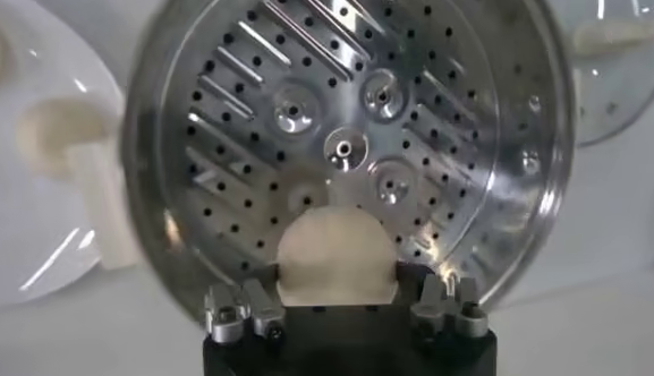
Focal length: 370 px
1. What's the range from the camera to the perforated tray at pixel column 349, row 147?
0.30 m
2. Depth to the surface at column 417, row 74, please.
0.30 m
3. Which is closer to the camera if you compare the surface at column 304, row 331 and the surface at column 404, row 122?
the surface at column 304, row 331
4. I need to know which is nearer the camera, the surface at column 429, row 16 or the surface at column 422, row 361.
the surface at column 422, row 361
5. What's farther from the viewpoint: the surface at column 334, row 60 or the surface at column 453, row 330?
the surface at column 334, row 60
